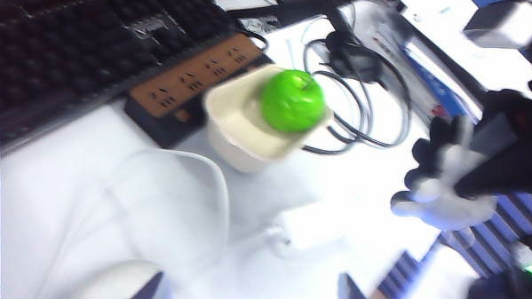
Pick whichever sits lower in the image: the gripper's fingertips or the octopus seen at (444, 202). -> the gripper's fingertips
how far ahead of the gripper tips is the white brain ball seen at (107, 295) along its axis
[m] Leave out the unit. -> 0.127
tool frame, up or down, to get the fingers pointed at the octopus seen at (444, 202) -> down
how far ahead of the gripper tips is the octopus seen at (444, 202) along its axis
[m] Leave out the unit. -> 0.158
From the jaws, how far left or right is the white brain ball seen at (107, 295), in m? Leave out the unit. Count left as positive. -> 0.125
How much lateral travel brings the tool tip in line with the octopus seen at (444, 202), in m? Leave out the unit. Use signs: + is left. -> -0.116
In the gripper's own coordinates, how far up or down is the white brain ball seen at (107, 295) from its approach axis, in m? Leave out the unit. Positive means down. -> 0.173
